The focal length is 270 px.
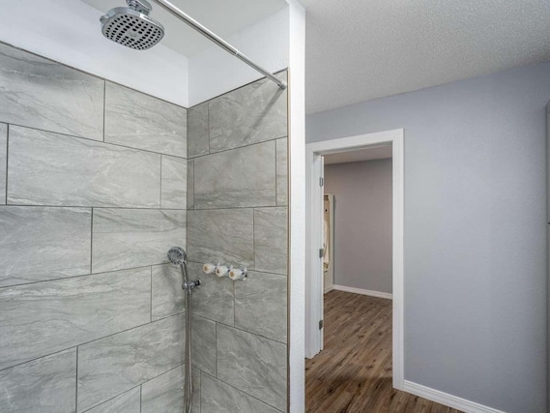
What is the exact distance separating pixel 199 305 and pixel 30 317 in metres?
0.75

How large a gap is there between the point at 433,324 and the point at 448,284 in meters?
0.34

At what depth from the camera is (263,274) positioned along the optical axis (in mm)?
1325

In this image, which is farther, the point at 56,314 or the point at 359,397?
the point at 359,397

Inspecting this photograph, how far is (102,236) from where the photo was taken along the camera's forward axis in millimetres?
1352

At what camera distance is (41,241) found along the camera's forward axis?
1170 millimetres

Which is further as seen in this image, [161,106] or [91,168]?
[161,106]

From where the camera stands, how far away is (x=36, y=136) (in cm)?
116

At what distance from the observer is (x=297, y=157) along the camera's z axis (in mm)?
1294

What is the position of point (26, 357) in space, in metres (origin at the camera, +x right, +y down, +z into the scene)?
(-1.01, 0.61, 1.12)

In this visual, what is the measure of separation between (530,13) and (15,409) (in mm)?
2864

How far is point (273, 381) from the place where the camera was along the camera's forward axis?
1.27 meters

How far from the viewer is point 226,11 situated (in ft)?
4.33

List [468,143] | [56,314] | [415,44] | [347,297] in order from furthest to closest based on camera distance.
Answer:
[347,297] > [468,143] > [415,44] > [56,314]

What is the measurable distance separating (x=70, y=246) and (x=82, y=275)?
148 mm

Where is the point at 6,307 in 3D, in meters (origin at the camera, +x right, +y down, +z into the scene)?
(-1.05, 0.39, 1.08)

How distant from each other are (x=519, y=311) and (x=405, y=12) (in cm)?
198

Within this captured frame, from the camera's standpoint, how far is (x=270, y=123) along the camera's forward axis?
132cm

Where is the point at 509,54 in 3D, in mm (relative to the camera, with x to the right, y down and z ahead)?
(1460, -942, 1626)

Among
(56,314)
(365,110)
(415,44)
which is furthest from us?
(365,110)

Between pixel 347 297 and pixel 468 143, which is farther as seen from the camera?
pixel 347 297

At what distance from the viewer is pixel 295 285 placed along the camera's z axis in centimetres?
127

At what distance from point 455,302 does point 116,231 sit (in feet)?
7.62
